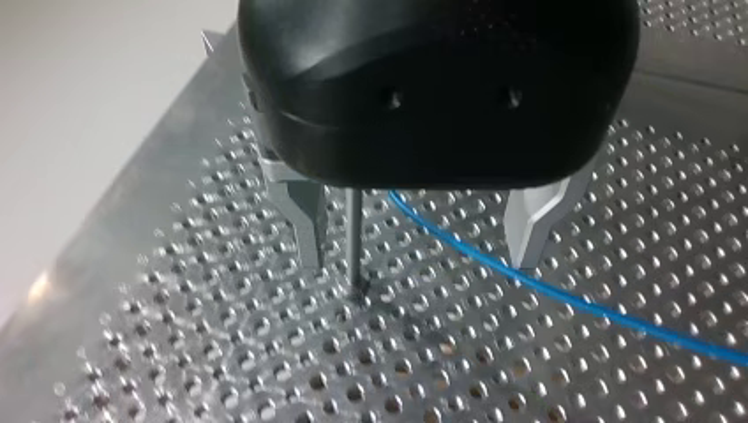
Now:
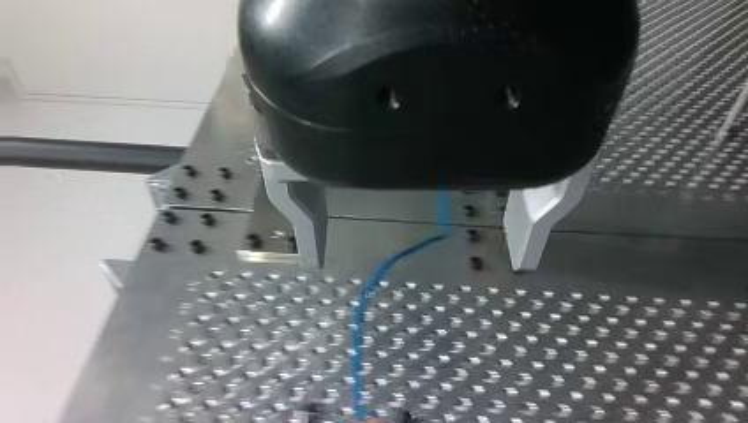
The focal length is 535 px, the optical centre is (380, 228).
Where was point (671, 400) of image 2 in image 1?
[688, 220]
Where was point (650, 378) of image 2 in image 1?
[674, 199]
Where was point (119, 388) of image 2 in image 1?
[204, 120]
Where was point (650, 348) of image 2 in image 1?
[684, 178]
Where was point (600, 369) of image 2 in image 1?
[627, 184]
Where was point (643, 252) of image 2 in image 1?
[710, 102]
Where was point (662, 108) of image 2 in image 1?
out of view
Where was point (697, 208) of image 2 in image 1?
out of view
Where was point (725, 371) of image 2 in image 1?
out of view
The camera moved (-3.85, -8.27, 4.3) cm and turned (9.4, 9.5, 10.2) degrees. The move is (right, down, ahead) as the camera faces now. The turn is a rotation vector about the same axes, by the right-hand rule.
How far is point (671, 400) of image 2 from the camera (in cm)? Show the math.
In image 1: (688, 220)
Lens distortion: small
Without the rotation = (688, 220) rotated by (-9.4, -9.5, -10.2) degrees = (582, 262)
Shift in y = 262 - 400 = -138 px
Pixels from centre = 262 - 228 = 34 px
Depth = (focal length * move down - pixels from centre * move ahead) / shift = (535 * (-8.27) - 34 * 4.3) / (-138) = (-4424.45 - 146.2) / (-138) = -4570.65 / (-138) = 33.1 cm
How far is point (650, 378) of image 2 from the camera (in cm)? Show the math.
In image 1: (674, 199)
Lens distortion: small
Without the rotation = (674, 199) rotated by (-9.4, -9.5, -10.2) degrees = (566, 245)
Shift in y = 245 - 378 = -133 px
Pixels from centre = 245 - 228 = 17 px
Depth = (focal length * move down - pixels from centre * move ahead) / shift = (535 * (-8.27) - 17 * 4.3) / (-133) = (-4424.45 - 73.1) / (-133) = -4497.55 / (-133) = 33.8 cm
